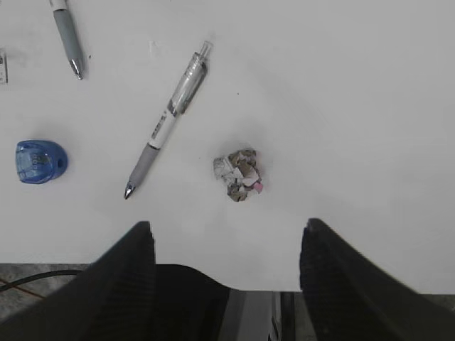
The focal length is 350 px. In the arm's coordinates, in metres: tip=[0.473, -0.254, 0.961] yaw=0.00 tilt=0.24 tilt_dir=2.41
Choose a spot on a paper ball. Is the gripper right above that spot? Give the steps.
Paper ball: at (239, 174)
Spot straight below the gripper: (259, 133)
Error right in the picture: about -0.012 m
Error up in the picture: about -0.026 m
Picture right, in the arm's axes = (cos(yaw), sin(yaw)) = (cos(0.00), sin(0.00)) = (1.000, 0.000)
Picture up, in the arm's axes = (-sin(yaw), cos(yaw)) = (0.000, 1.000)
Move = error right * picture right + error up * picture up = -0.012 * (1.000, 0.000) + (-0.026) * (0.000, 1.000) = (-0.012, -0.026) m
Target = tip + move = (0.473, -0.254) + (-0.012, -0.026) = (0.461, -0.280) m
Distance to move = sqrt((-0.012)^2 + (-0.026)^2) = 0.029 m
Lined up (within 0.02 m)? 0.029 >= 0.02, so no
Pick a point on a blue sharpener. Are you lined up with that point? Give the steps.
Blue sharpener: at (40, 160)
Spot straight below the gripper: (259, 133)
Error right in the picture: about -0.186 m
Error up in the picture: about -0.026 m
Picture right, in the arm's axes = (cos(yaw), sin(yaw)) = (cos(0.00), sin(0.00)) = (1.000, 0.000)
Picture up, in the arm's axes = (-sin(yaw), cos(yaw)) = (0.000, 1.000)
Move = error right * picture right + error up * picture up = -0.186 * (1.000, 0.000) + (-0.026) * (0.000, 1.000) = (-0.186, -0.026) m
Target = tip + move = (0.473, -0.254) + (-0.186, -0.026) = (0.287, -0.280) m
Distance to move = sqrt((-0.186)^2 + (-0.026)^2) = 0.188 m
Lined up (within 0.02 m)? 0.188 >= 0.02, so no
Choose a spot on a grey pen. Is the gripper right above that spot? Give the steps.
Grey pen: at (167, 121)
Spot straight below the gripper: (259, 133)
Error right in the picture: about -0.075 m
Error up in the picture: about 0.010 m
Picture right, in the arm's axes = (cos(yaw), sin(yaw)) = (cos(0.00), sin(0.00)) = (1.000, 0.000)
Picture up, in the arm's axes = (-sin(yaw), cos(yaw)) = (0.000, 1.000)
Move = error right * picture right + error up * picture up = -0.075 * (1.000, 0.000) + 0.010 * (0.000, 1.000) = (-0.075, 0.010) m
Target = tip + move = (0.473, -0.254) + (-0.075, 0.010) = (0.398, -0.244) m
Distance to move = sqrt((-0.075)^2 + 0.010^2) = 0.076 m
Lined up (within 0.02 m)? 0.076 >= 0.02, so no
